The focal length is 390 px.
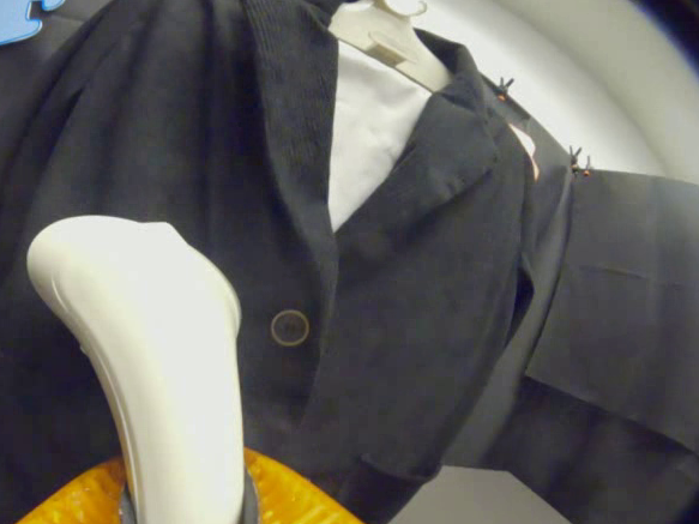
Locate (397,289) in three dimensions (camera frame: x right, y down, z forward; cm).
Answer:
(2.9, 1.8, 23.5)

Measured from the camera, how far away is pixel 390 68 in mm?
266

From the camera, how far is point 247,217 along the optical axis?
0.190 metres

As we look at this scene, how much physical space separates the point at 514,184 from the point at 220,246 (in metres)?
0.277

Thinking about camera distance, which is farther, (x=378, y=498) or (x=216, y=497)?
(x=378, y=498)

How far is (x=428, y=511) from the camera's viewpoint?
40.2cm

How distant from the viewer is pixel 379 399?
0.235 m

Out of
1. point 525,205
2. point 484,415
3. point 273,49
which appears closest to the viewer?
point 273,49

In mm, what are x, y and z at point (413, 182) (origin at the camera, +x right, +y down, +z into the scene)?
(41, -53, 231)

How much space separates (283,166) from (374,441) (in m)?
0.199

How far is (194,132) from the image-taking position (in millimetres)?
187

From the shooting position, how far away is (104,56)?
167 mm

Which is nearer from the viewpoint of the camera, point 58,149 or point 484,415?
point 58,149

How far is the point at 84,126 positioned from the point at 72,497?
19.4 cm

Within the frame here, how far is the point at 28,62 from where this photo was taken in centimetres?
46.0

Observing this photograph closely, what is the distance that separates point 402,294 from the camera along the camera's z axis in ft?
0.779

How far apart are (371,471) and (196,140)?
25.5cm

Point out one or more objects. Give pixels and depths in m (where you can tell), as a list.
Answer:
- dark jacket [210,158]: 0.189 m
- white garment steamer [157,386]: 0.095 m
- white hanger [391,28]
